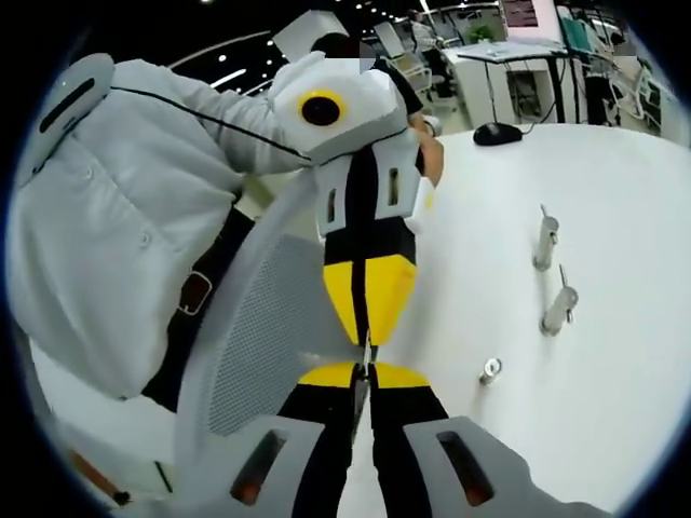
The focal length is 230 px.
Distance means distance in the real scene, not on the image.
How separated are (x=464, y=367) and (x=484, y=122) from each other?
2050mm

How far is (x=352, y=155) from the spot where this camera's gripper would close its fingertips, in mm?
131

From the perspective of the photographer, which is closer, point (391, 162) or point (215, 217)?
point (391, 162)

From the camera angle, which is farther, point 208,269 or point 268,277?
point 268,277

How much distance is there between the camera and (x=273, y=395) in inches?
7.76

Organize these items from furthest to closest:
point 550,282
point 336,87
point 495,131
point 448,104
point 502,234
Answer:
point 448,104 → point 495,131 → point 502,234 → point 550,282 → point 336,87

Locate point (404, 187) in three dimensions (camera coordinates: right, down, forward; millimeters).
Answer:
(26, -41, 115)

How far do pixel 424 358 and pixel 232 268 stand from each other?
0.22m

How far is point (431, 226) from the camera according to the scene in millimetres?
312

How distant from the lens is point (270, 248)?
24.1cm

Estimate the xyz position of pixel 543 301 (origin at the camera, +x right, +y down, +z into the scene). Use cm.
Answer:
(19.6, 3.9, 17.6)

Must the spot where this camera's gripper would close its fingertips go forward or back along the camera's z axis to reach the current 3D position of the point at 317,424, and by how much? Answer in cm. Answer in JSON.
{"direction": "back", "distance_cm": 7.0}

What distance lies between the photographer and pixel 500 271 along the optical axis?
0.732 feet

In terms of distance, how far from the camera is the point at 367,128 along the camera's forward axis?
0.11m

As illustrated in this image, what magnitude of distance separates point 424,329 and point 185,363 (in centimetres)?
24.7

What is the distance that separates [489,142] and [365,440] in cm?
51.3

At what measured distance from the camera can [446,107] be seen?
7.595 feet

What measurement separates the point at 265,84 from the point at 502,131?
433.6cm

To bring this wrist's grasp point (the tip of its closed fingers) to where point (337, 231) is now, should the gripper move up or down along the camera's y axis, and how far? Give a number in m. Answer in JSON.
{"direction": "up", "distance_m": 0.081}

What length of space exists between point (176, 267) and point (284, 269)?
12.1 cm

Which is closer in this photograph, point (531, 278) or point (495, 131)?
point (531, 278)

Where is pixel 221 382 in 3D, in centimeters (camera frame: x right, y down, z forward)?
(-12.7, 11.3, 16.9)

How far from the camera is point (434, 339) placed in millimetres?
220

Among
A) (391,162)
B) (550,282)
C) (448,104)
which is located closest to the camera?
(391,162)

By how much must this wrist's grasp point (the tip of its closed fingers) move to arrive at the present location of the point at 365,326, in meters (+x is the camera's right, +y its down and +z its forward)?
(0.002, -0.027, 0.000)

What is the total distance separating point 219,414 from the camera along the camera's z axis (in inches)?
6.01

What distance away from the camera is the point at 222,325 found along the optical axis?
7.60 inches
